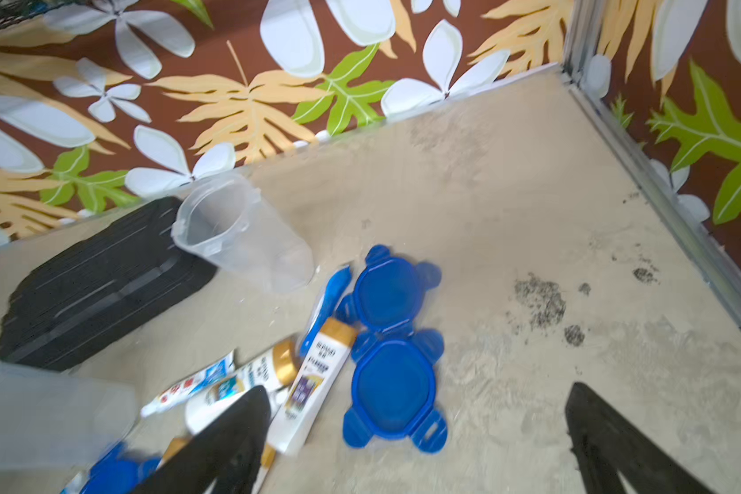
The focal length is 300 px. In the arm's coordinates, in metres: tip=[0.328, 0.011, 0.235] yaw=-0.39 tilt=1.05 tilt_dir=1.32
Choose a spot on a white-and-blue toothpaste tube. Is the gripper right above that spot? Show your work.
White-and-blue toothpaste tube: at (189, 386)
Going straight down, the gripper lands at: (471, 424)
Error right in the image ≈ -0.315 m
Error up in the image ≈ 0.035 m
Image right, in the arm's axes = (cos(yaw), sin(yaw)) = (cos(-0.39), sin(-0.39)) = (0.925, -0.380)
Image up, in the arm's axes = (-sin(yaw), cos(yaw)) = (0.380, 0.925)
Move = error right · image right + error up · image up = -0.315 · (0.925, -0.380) + 0.035 · (0.380, 0.925) = (-0.278, 0.152) m
Target = tip + move = (0.328, 0.011) + (-0.278, 0.152) = (0.050, 0.163) m
Length of the move = √((-0.278)² + 0.152²) = 0.317 m
Lined up (within 0.02 m)? 0.317 ≥ 0.02, so no
